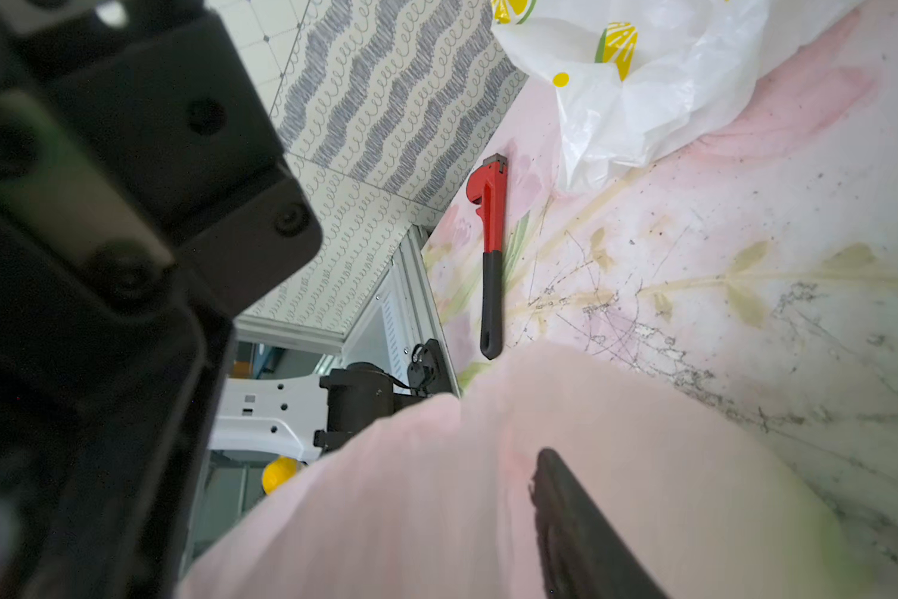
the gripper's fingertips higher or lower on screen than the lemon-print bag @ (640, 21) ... lower
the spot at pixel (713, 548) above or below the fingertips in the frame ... below
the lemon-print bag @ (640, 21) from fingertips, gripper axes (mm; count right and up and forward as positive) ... [154, 95, 281]
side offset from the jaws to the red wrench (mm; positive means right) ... 62
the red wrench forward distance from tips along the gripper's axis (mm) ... 343
